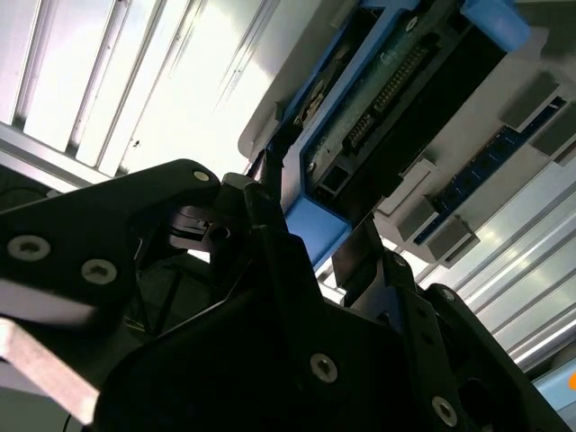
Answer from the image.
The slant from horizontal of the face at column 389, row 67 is 87°.
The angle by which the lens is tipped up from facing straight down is 31°.
